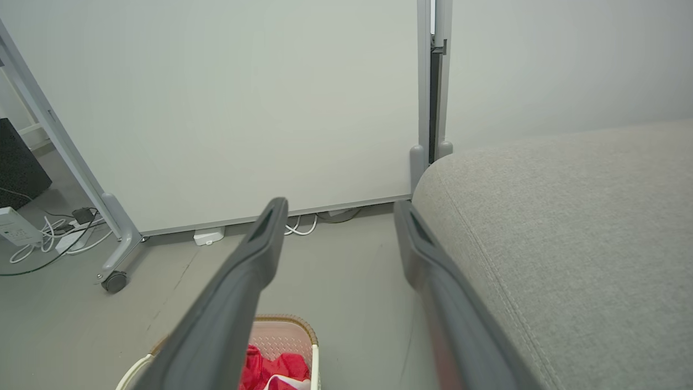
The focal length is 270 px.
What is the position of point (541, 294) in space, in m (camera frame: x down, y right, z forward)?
(0.085, 0.166, 0.226)

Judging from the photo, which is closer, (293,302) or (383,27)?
(383,27)

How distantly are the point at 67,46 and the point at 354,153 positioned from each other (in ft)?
2.46

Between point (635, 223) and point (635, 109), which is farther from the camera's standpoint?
point (635, 109)

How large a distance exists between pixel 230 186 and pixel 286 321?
1.630 ft

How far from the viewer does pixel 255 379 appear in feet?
1.51

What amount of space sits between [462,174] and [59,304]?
117.0cm

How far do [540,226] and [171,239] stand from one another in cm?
109.3

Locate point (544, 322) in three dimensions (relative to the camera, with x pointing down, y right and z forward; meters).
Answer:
(0.101, 0.157, 0.210)

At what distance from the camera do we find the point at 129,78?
63.4 cm

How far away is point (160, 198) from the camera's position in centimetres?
82.2

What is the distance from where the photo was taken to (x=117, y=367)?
0.58 meters

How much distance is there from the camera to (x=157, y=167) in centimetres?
76.6

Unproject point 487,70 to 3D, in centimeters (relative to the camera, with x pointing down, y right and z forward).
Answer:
(-31.0, 35.2, 66.0)

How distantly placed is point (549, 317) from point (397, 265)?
0.53 m

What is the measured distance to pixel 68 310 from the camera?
73.7cm

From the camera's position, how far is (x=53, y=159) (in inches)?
79.64

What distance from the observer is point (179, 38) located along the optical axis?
596mm

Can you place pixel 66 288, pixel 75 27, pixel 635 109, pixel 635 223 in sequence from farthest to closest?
pixel 66 288
pixel 635 109
pixel 75 27
pixel 635 223

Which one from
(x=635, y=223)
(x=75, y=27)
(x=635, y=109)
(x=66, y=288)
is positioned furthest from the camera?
(x=66, y=288)

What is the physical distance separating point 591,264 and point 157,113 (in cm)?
88.6

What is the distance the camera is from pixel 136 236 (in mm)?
882

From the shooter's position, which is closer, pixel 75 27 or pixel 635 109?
pixel 75 27
